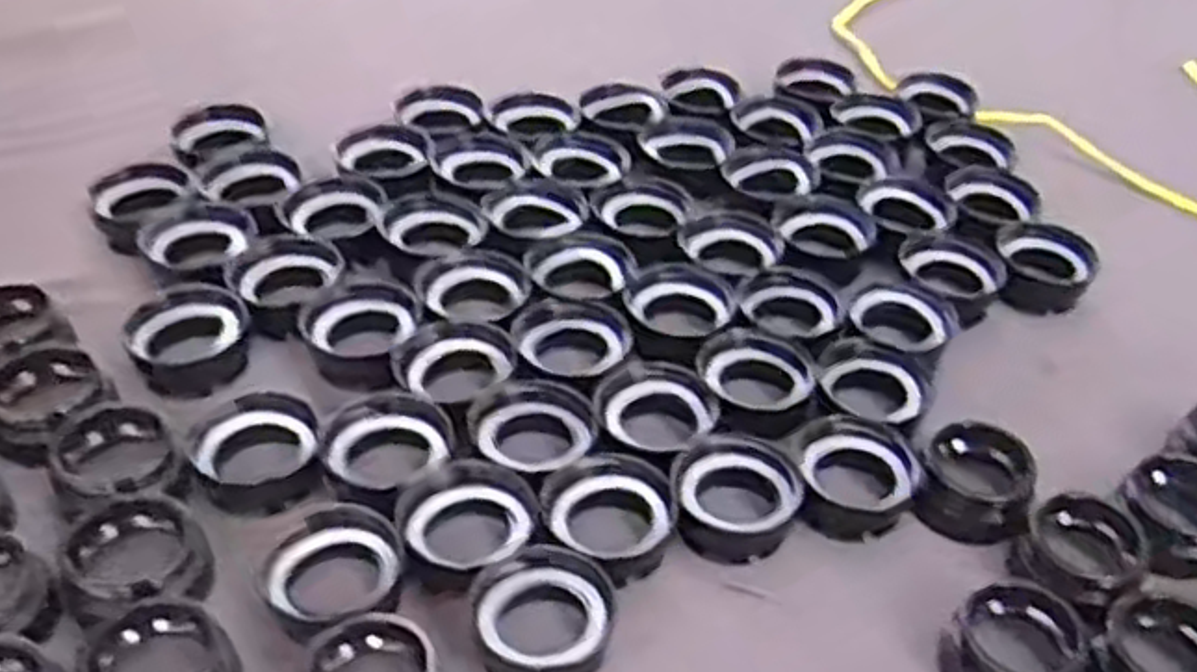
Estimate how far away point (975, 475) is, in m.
0.632
